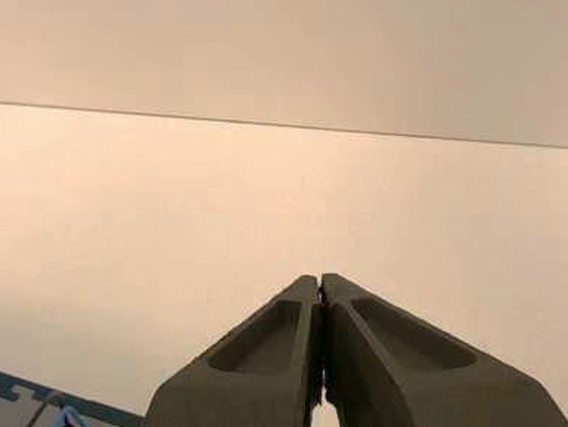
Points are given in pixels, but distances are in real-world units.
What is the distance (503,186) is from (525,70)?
0.113m

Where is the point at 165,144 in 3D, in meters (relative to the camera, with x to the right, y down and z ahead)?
(-0.132, -0.078, 0.702)

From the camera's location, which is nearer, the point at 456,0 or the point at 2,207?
the point at 456,0

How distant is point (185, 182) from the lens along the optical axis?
0.657 m

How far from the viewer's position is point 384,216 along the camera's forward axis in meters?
0.603

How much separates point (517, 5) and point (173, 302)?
401 mm

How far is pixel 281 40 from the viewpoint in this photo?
0.629 m

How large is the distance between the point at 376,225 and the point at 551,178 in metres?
0.183

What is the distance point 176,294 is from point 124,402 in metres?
0.105

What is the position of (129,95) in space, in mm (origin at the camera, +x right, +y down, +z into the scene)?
(-181, -139, 728)

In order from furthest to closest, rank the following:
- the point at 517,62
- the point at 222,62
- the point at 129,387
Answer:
the point at 222,62
the point at 517,62
the point at 129,387

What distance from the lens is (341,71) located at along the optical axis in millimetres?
637

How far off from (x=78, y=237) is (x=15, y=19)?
0.873ft

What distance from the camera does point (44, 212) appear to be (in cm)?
64.4

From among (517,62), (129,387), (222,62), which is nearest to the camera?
(129,387)

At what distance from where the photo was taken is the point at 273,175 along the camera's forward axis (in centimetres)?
65.3

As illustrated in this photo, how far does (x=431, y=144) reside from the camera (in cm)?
66.7

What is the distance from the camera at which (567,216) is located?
585mm

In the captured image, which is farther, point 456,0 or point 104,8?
point 104,8

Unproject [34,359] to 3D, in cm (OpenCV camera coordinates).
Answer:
(-20.8, 12.2, 52.5)

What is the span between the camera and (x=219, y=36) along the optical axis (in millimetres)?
641

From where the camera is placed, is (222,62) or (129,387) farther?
(222,62)

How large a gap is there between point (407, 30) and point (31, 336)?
0.438 metres
